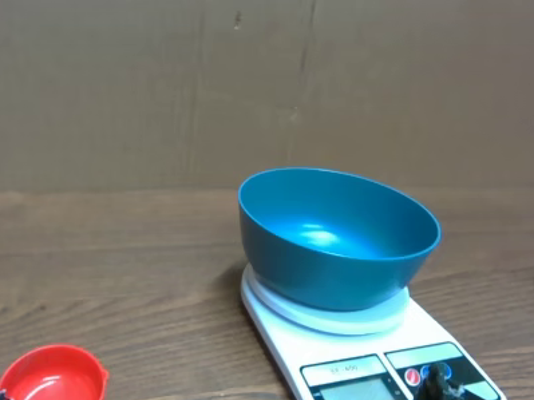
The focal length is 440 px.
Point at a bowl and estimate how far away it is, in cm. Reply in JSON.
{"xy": [340, 236], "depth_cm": 43.8}
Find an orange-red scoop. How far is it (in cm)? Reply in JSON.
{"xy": [55, 379], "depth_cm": 29.2}
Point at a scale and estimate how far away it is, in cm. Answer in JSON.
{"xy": [355, 356], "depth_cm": 32.5}
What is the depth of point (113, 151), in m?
0.585
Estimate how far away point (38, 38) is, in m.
0.496
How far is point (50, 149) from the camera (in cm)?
56.3
